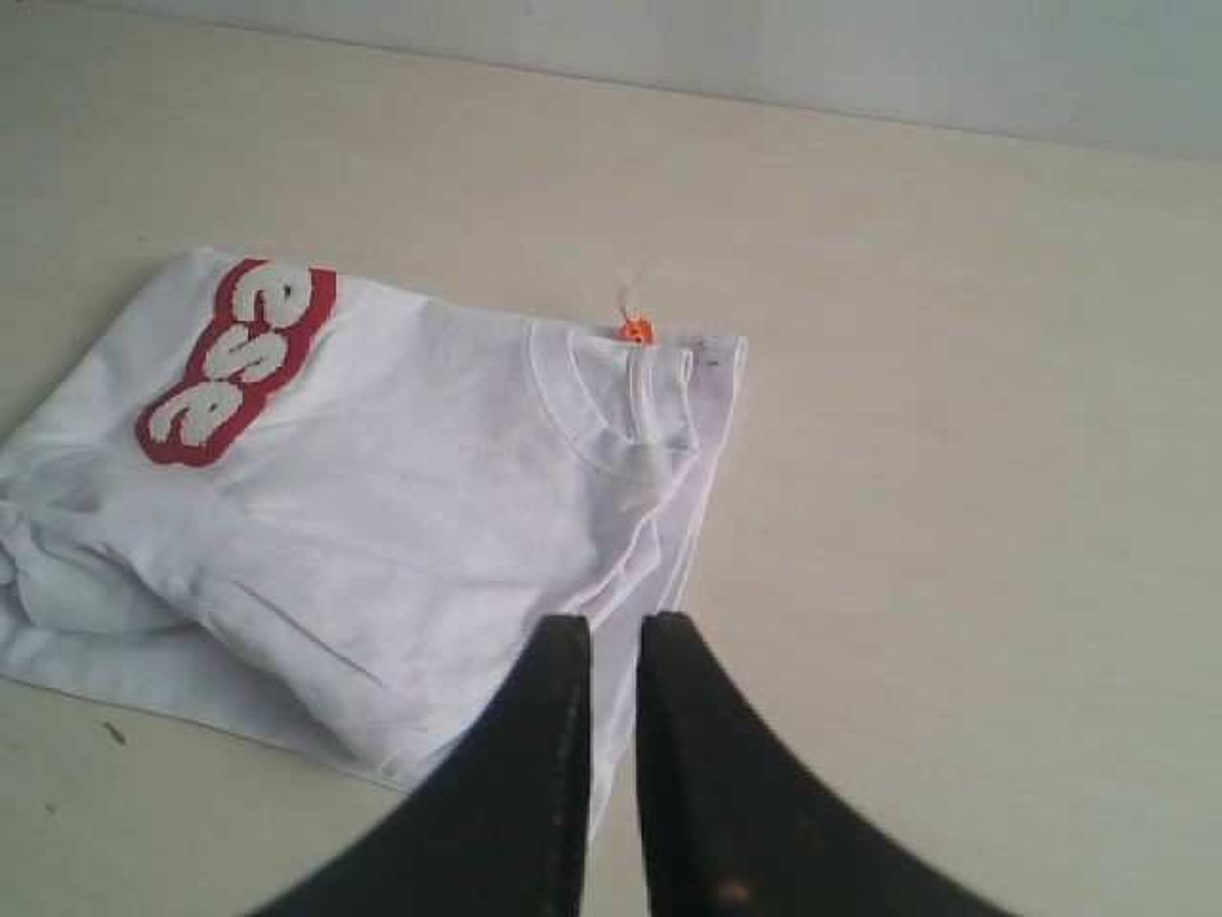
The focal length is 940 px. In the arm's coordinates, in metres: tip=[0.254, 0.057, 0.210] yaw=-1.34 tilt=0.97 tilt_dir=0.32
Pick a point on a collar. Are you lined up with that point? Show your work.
Collar: pixel (611, 392)
Going straight down, the gripper lands: below the image
Error right in the image ≈ -0.026 m
Error up in the image ≈ 0.222 m
Image right, in the arm's axes = (cos(yaw), sin(yaw)) = (cos(-1.34), sin(-1.34)) = (0.229, -0.973)
Image up, in the arm's axes = (-sin(yaw), cos(yaw)) = (0.973, 0.229)
Move = error right * image right + error up * image up = -0.026 * (0.229, -0.973) + 0.222 * (0.973, 0.229) = (0.210, 0.076) m
New position = tip + move = (0.254, 0.057) + (0.210, 0.076) = (0.464, 0.133) m
Distance to move = sqrt(0.210^2 + 0.076^2) = 0.223 m
Lined up (within 0.02 m)? 0.223 >= 0.02, so no
